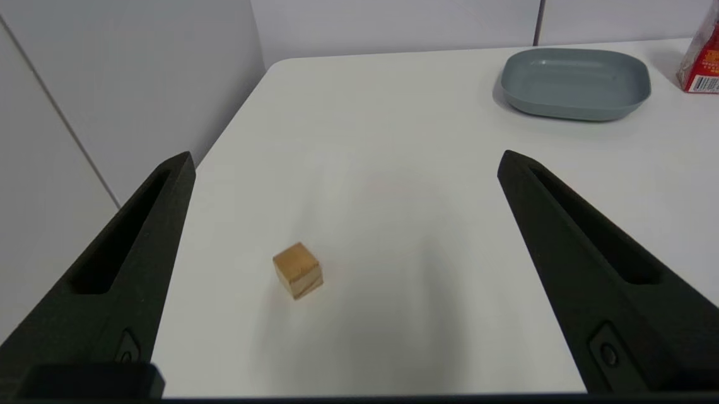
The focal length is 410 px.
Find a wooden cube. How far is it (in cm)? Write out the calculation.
Position in the image: (297, 264)
Endpoints: (286, 249), (311, 291)
Size in the image = √((311 − 286)² + (291 − 249)²) = 49 px
Real size ≈ 3.4 cm
Depth = focal length × real size ÷ size in the image = 410 × 3.4 ÷ 49 = 28.4 cm
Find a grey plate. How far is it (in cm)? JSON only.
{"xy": [583, 84], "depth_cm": 44.4}
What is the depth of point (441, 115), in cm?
45.2
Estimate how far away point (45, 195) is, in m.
0.279
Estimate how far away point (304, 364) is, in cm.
25.6
